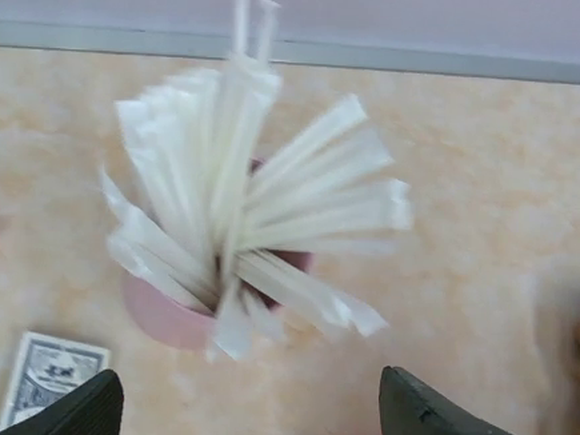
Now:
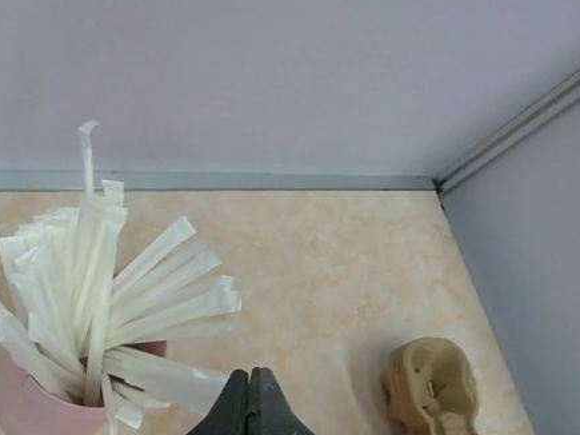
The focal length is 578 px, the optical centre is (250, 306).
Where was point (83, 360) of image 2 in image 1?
[217, 258]
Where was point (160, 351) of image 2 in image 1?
[303, 264]
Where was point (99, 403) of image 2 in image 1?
[216, 315]
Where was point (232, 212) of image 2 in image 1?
[422, 101]
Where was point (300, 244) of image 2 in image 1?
[502, 149]
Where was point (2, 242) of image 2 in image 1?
[121, 106]
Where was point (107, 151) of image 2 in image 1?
[282, 13]
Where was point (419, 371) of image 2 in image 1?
out of view
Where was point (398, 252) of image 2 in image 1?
out of view
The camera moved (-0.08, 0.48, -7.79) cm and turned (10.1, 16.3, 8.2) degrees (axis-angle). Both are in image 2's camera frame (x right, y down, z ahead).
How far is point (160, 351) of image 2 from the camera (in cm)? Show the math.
Match in image 1: (303, 264)
Lens distortion: small
Corrected for the turn = (303, 264) rotated by (-10.1, -16.3, -8.2) degrees = (138, 371)
Parallax in x = 138 - 160 = -22 px
Pixels from centre = 138 - 250 = -112 px
Depth = (focal length * move right - pixels from centre * move ahead) / parallax = (578 * (-0.08) - (-112) * (-7.79)) / (-22) = (-46.24 - 872.48) / (-22) = -918.72 / (-22) = 41.8 cm
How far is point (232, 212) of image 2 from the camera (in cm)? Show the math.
Match in image 1: (422, 101)
Lens distortion: small
Corrected for the turn = (422, 101) rotated by (-10.1, -16.3, -8.2) degrees = (228, 206)
Parallax in y = 206 - 212 = -6 px, too small to triangulate
Depth by eye: about 70.3 cm
